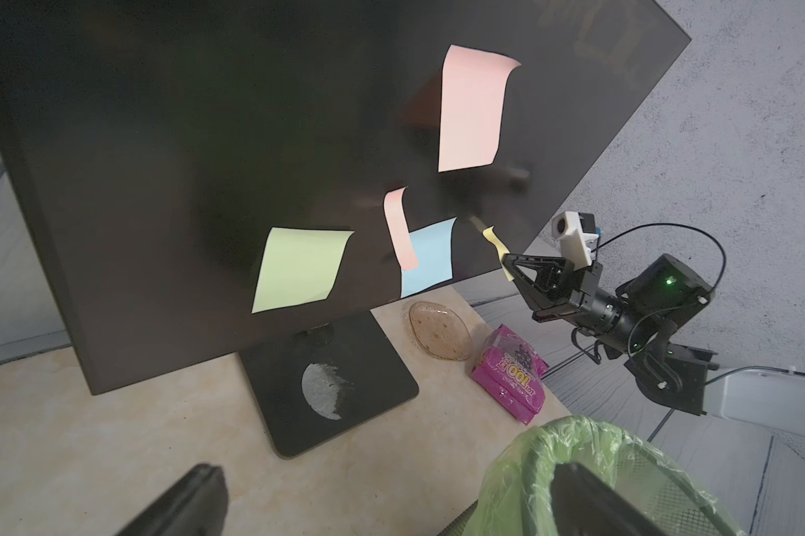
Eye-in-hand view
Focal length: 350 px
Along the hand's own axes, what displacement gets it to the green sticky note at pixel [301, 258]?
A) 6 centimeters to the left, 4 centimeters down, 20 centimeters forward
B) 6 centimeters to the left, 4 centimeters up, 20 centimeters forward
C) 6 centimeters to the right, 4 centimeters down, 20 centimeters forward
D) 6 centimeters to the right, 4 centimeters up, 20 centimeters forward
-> A)
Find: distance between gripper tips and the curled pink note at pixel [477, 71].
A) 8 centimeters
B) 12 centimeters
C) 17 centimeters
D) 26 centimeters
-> D)
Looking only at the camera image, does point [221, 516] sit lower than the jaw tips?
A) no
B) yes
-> B)
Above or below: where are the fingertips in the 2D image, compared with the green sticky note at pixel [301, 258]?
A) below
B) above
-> A)
